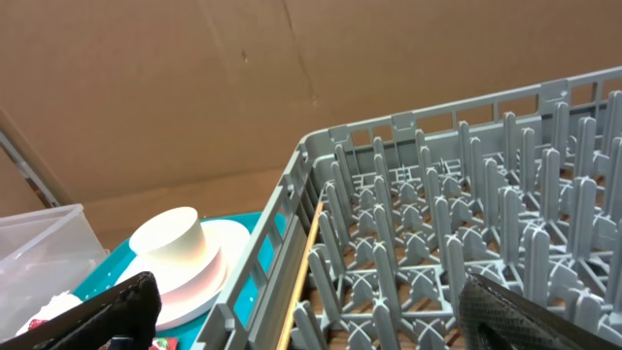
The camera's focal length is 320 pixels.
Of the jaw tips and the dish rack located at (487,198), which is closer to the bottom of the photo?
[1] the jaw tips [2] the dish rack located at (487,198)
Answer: 1
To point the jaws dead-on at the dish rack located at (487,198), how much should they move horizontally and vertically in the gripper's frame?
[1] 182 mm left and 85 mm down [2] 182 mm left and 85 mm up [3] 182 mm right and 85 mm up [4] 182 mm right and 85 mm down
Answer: 4
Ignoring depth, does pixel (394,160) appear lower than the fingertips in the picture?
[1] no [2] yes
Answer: 1
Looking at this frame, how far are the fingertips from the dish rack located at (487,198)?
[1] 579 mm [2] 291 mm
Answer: 2
